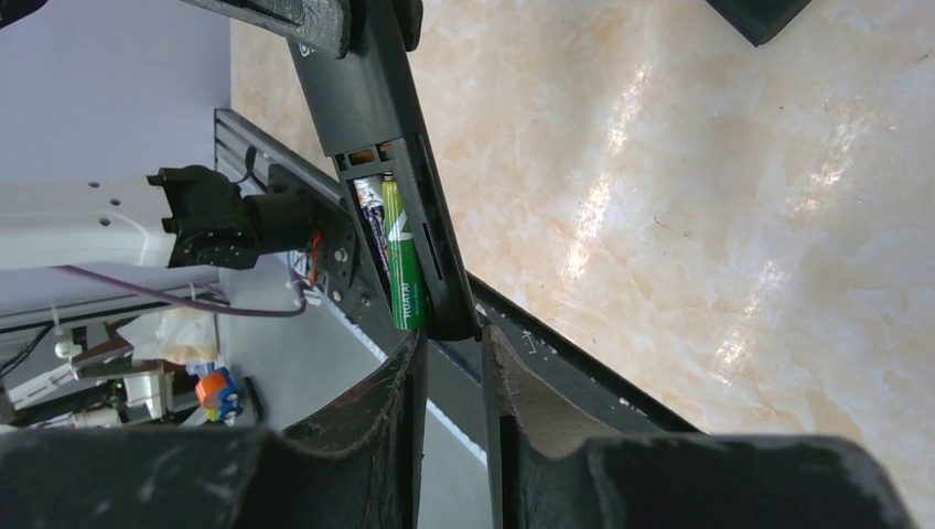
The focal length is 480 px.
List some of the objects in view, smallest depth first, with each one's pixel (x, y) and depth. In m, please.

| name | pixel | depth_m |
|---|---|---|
| black plastic part | [364, 107] | 0.123 |
| green battery | [407, 279] | 0.138 |
| black plastic part | [253, 393] | 0.750 |

